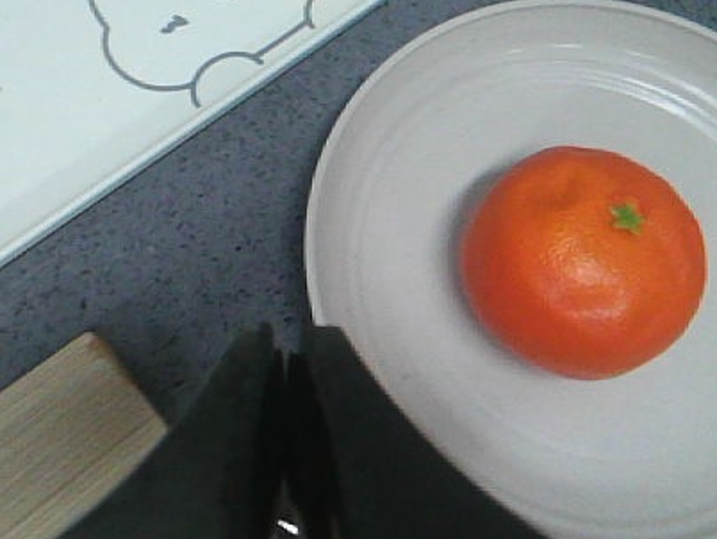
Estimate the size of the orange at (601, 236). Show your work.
True size ≈ 6.6 cm
Edges: (522, 355), (646, 170)
Size in the image = √((646 - 522)² + (355 - 170)²) = 223 px
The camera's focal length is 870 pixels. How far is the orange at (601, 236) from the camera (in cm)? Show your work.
Depth = focal length · true size / size in the image = 870 · 6.6 / 223 = 25.7 cm
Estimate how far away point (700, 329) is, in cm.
29.8
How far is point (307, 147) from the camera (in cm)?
31.7
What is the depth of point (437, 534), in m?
0.07
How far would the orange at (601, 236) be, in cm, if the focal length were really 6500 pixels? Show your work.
Depth = focal length · true size / size in the image = 6500 · 6.6 / 223 = 192.4 cm
